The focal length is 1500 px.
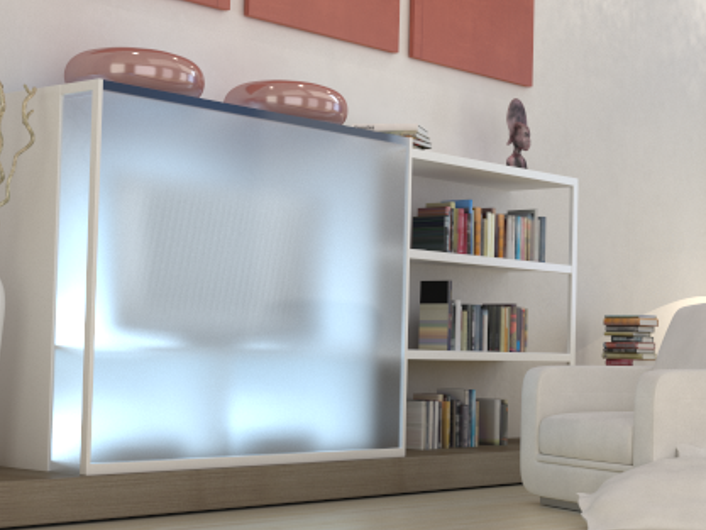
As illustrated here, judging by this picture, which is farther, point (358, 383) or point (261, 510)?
point (358, 383)

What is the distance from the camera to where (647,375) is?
553cm

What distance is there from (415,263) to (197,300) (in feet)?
6.96

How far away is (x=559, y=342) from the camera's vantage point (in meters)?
8.52

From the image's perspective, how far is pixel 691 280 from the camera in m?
9.58

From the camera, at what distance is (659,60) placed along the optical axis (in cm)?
935

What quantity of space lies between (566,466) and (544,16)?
337cm

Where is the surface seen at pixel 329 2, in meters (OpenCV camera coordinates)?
(-0.11, -1.24, 7.17)

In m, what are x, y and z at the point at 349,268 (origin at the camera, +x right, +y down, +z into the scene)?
(-0.01, 0.01, 6.30)

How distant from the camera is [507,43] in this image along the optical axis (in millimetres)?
8157

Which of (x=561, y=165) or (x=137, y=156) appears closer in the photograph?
(x=137, y=156)

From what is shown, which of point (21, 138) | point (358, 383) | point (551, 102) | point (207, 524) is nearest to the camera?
point (207, 524)

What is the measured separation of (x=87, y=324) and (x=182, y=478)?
0.69 meters

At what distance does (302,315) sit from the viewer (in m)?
6.10

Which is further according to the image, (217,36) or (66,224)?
(217,36)

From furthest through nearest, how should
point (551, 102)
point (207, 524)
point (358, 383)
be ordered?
point (551, 102) → point (358, 383) → point (207, 524)

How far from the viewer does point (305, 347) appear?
6.10 m

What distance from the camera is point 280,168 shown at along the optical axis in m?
6.02

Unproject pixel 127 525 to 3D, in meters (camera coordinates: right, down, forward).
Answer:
(-0.77, 0.90, 5.24)

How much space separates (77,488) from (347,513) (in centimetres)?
104

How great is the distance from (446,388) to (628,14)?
2.98 metres

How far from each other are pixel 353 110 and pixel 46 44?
1747 millimetres

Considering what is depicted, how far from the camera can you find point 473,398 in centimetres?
732
